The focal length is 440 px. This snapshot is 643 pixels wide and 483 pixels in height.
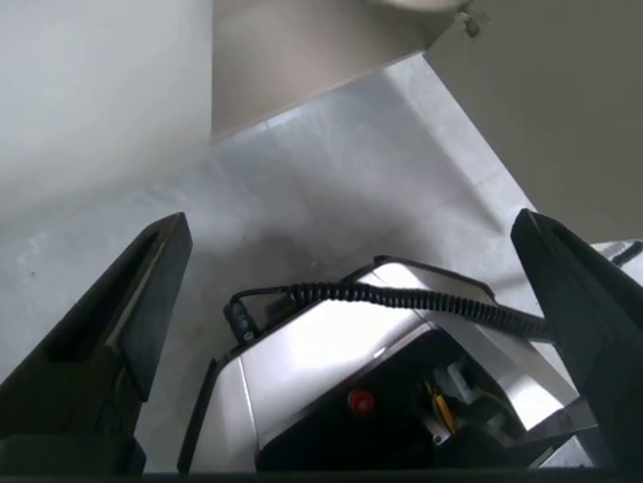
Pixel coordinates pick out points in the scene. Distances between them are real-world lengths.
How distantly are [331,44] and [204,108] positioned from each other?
29.8 cm

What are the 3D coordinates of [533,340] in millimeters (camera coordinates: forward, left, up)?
(571, -280, -130)

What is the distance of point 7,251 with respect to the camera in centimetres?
60.3

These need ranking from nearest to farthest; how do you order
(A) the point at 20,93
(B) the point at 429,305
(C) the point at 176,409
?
(A) the point at 20,93 → (B) the point at 429,305 → (C) the point at 176,409

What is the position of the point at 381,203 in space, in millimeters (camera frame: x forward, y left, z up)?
(766, -105, 66)

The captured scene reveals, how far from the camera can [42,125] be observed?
11.86 inches

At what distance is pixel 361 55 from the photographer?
0.665 metres

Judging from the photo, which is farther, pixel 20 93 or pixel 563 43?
pixel 563 43

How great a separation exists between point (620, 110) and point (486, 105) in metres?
0.194

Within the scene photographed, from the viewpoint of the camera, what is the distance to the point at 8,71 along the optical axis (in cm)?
23.3

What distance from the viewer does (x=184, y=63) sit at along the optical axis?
32.9cm

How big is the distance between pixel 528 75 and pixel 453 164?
246 mm

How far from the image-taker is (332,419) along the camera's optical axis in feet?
1.539

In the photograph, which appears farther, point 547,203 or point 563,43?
point 547,203

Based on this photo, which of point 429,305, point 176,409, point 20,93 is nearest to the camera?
point 20,93

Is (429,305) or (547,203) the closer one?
(429,305)

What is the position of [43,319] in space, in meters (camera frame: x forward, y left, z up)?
(0.610, 0.391, -0.110)

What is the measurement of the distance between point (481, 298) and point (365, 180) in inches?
12.20

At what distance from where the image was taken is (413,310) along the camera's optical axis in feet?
1.641

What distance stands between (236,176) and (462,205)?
410mm

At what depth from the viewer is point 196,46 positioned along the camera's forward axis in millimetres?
314

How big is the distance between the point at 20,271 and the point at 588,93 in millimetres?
777

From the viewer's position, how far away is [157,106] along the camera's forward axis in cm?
37.4
